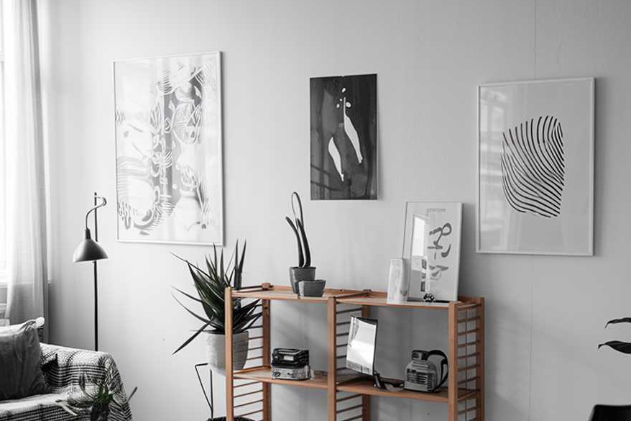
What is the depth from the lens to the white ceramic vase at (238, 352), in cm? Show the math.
Edge pixels: (207, 352), (248, 352)
Actual size across the line of sight ≈ 21.0 cm
Apparent size = 248 - 207 = 41 px
Focal length ≈ 1020 px
Distance from the camera = focal length · actual size / apparent size = 1020 · 21.0 / 41 = 522.4 cm
